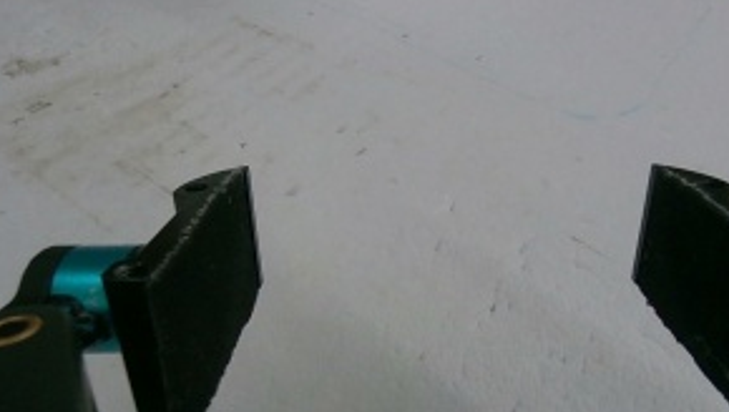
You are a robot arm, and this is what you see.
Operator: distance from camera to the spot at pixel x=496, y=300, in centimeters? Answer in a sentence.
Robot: Measured from the camera, the spot at pixel x=496, y=300 is 16cm away.
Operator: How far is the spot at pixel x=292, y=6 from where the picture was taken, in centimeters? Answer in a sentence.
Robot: The camera is separated from the spot at pixel x=292, y=6 by 28cm.
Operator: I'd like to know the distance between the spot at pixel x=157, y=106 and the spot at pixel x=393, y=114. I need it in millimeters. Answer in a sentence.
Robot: The direct distance between the spot at pixel x=157, y=106 and the spot at pixel x=393, y=114 works out to 93mm.
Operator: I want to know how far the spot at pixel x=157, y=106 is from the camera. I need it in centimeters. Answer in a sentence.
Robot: In camera coordinates, the spot at pixel x=157, y=106 has a depth of 22cm.
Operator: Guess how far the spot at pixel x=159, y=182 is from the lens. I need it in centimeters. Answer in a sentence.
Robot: The estimated depth of the spot at pixel x=159, y=182 from the camera is 19cm.
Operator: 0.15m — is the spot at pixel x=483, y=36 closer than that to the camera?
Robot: No
